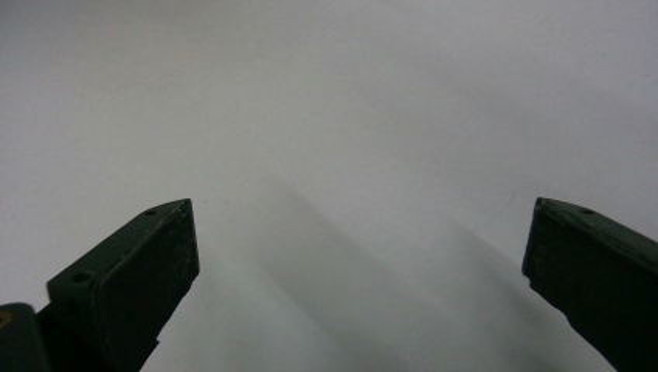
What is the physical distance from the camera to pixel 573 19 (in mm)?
153

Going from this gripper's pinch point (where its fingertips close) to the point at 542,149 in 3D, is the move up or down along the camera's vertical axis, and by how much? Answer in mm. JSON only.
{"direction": "up", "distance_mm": 20}

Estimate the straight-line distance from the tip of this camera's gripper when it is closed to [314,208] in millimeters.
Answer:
22

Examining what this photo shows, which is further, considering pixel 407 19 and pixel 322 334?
pixel 407 19

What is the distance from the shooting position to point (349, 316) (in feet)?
0.37

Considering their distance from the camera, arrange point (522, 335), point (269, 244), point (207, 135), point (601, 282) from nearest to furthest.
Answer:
point (601, 282), point (522, 335), point (269, 244), point (207, 135)

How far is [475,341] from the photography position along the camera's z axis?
0.344ft

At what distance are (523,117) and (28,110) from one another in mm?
232

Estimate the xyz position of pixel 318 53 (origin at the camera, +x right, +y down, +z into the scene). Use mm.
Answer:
(-5, -64, 162)

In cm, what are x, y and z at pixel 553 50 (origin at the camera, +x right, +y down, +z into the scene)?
(9.9, -6.0, 14.7)

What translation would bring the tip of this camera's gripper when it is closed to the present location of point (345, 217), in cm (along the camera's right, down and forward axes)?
(-0.2, 0.5, 1.4)

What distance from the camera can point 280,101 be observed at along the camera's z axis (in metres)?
0.15

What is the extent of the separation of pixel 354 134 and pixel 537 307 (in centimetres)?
8.9

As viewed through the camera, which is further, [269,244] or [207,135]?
[207,135]

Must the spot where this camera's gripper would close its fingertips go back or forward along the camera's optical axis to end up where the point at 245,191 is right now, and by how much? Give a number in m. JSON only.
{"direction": "forward", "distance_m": 0.024}

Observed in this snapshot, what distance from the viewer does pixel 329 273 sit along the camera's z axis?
11.9 cm

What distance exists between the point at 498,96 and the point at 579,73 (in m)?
0.04

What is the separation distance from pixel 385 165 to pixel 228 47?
103 millimetres

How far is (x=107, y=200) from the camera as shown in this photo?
141mm

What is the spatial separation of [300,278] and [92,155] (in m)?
0.11

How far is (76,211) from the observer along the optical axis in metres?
0.14

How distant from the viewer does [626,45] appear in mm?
144

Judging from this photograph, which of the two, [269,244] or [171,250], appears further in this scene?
[269,244]

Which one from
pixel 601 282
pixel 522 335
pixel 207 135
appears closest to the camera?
pixel 601 282

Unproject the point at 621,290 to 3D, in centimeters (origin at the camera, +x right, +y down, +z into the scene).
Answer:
(5.5, 2.0, 6.3)

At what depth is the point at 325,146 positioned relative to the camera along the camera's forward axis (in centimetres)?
14.1
